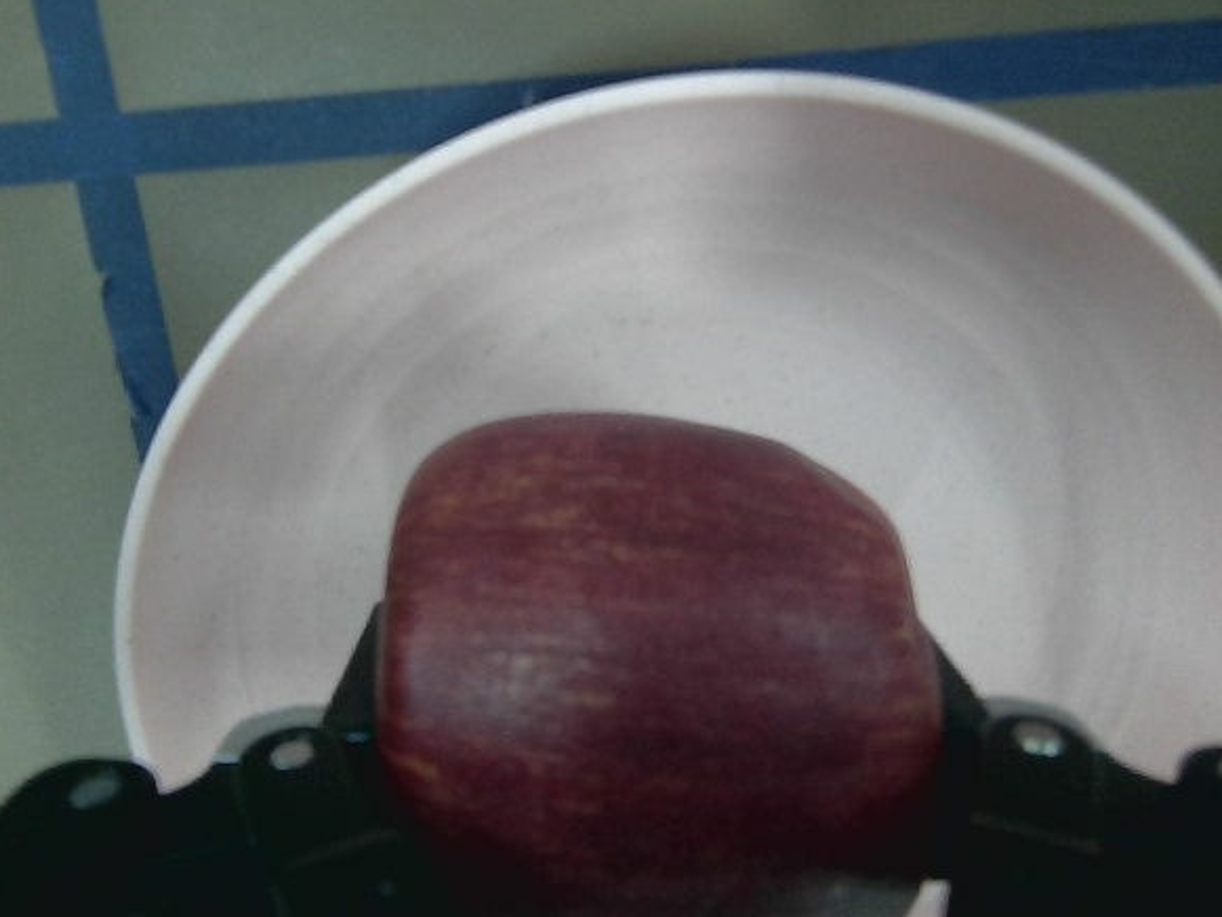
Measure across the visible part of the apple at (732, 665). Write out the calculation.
True size ≈ 6.5 cm
Edge pixels: (379, 665), (934, 665)
Size in the image = 934 - 379 = 555 px
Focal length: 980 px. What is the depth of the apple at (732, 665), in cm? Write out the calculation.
Depth = focal length * true size / size in the image = 980 * 6.5 / 555 = 11.5 cm
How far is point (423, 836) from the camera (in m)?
0.105
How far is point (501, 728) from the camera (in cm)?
10.4
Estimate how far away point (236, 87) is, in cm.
15.7
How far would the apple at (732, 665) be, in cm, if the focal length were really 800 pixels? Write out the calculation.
Depth = focal length * true size / size in the image = 800 * 6.5 / 555 = 9.4 cm
